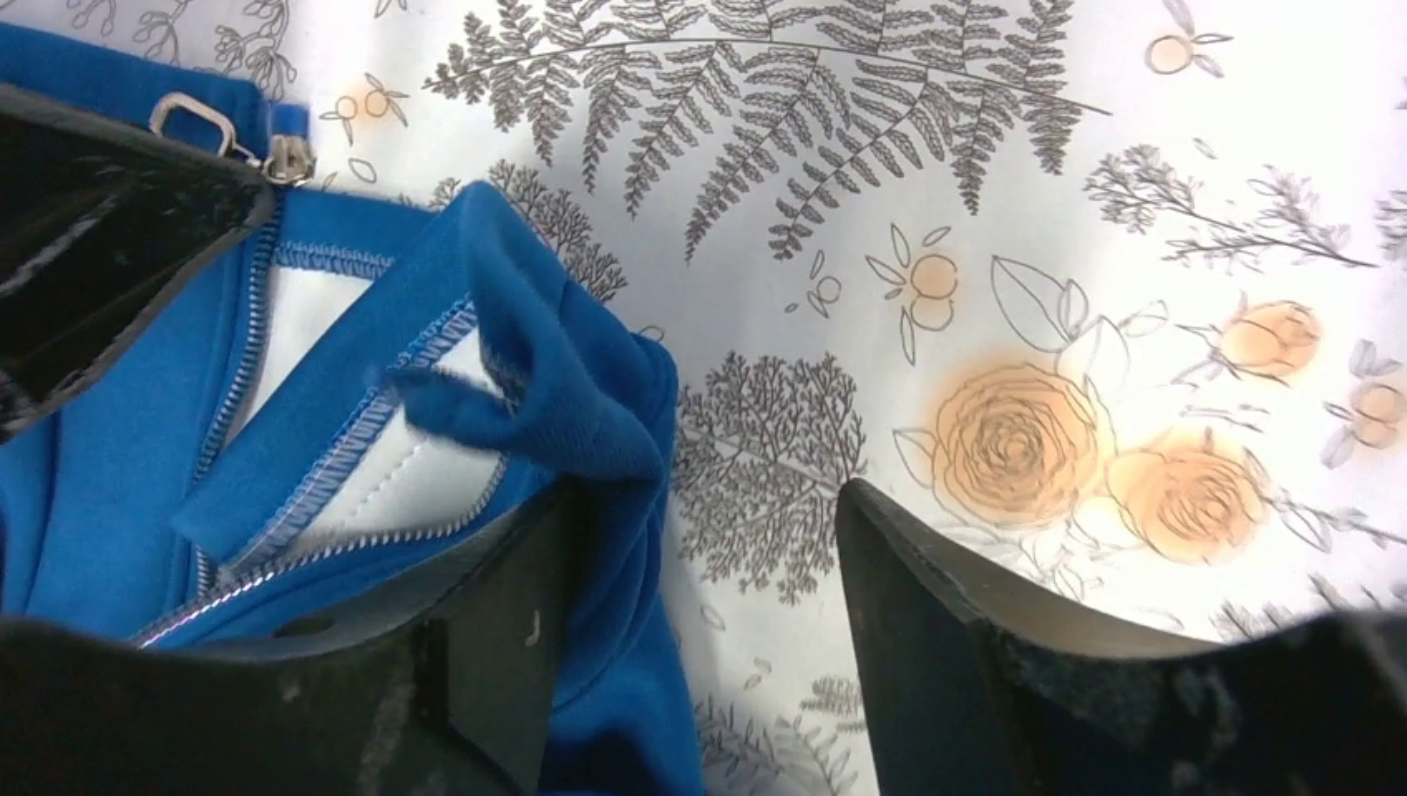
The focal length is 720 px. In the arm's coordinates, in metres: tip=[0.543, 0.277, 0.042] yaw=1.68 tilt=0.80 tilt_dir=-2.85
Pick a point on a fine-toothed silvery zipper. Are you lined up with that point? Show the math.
Fine-toothed silvery zipper: at (394, 538)
Spot straight below the gripper: (731, 467)
Gap right in the picture ≈ -0.086 m
Gap up in the picture ≈ -0.019 m
Picture right, in the arm's axes = (cos(yaw), sin(yaw)) = (cos(1.68), sin(1.68)) = (-0.109, 0.994)
Picture up, in the arm's axes = (-sin(yaw), cos(yaw)) = (-0.994, -0.109)
Move = gap right × picture right + gap up × picture up = -0.086 × (-0.109, 0.994) + (-0.019) × (-0.994, -0.109) = (0.028, -0.083) m
Goal = tip + move = (0.543, 0.277) + (0.028, -0.083) = (0.571, 0.194) m
Length of the move = √(0.028² + (-0.083)²) = 0.088 m
Lined up (within 0.02 m)? 0.088 ≥ 0.02, so no
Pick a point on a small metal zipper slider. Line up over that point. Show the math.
Small metal zipper slider: at (291, 161)
Spot straight below the gripper: (731, 467)
Gap right in the picture ≈ -0.119 m
Gap up in the picture ≈ 0.080 m
Picture right, in the arm's axes = (cos(yaw), sin(yaw)) = (cos(1.68), sin(1.68)) = (-0.109, 0.994)
Picture up, in the arm's axes = (-sin(yaw), cos(yaw)) = (-0.994, -0.109)
Move = gap right × picture right + gap up × picture up = -0.119 × (-0.109, 0.994) + 0.080 × (-0.994, -0.109) = (-0.067, -0.127) m
Goal = tip + move = (0.543, 0.277) + (-0.067, -0.127) = (0.476, 0.150) m
Length of the move = √((-0.067)² + (-0.127)²) = 0.144 m
Lined up to begin with (within 0.02 m)? 0.144 ≥ 0.02, so no
